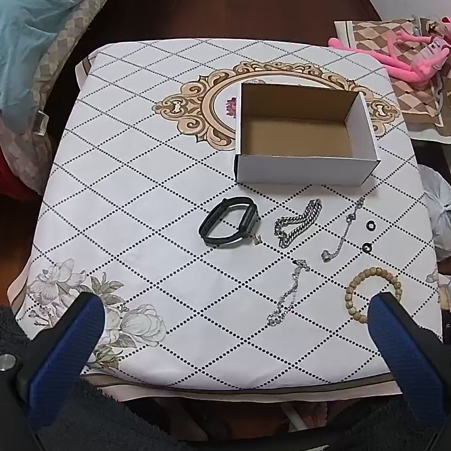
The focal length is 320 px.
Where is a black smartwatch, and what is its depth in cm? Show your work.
Location: (247, 224)
Edges: (199, 228), (257, 213)
Apparent size = √((257 − 199)² + (228 − 213)²) = 60 px
True size ≈ 7.4 cm
Depth = focal length × true size / apparent size = 320 × 7.4 / 60 = 39.5 cm
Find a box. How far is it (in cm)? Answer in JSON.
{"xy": [296, 134], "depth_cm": 46.5}
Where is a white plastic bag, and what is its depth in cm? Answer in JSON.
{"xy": [447, 212], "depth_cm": 71.8}
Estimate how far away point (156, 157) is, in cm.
44.5
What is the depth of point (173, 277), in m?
0.374
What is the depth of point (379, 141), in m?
0.469
